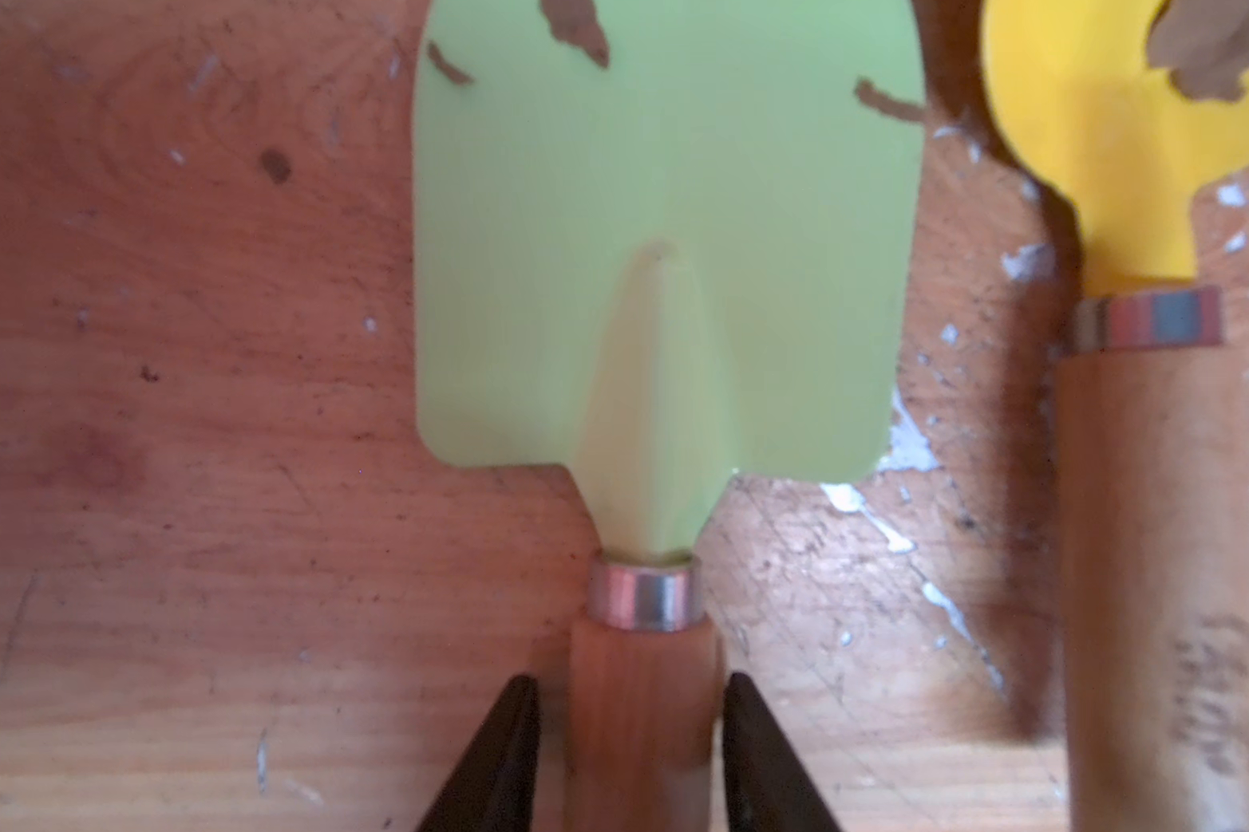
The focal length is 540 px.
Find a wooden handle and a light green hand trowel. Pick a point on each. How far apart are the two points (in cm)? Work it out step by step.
Wooden handle: at (642, 676), depth ~ 7.8 cm
Light green hand trowel: at (669, 134), depth ~ 8.2 cm
Gap across the image ~ 7.6 cm
Depth gap = 8.2 - 7.8 = 0.4 cm
Straight-line distance = sqrt(gap across the image**2 + depth gap**2) = sqrt(7.6**2 + 0.4**2) = 7.6 cm
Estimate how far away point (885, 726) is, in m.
0.10
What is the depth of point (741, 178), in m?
0.08
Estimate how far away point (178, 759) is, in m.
0.09
